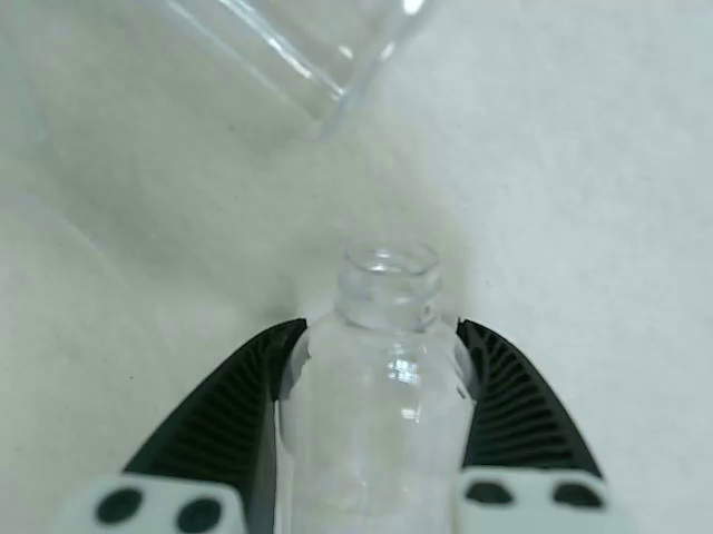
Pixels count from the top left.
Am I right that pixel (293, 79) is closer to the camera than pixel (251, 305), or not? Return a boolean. true
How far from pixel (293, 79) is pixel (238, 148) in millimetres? 19
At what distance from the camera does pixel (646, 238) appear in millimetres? 119
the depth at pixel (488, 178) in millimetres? 113
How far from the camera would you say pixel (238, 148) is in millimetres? 111
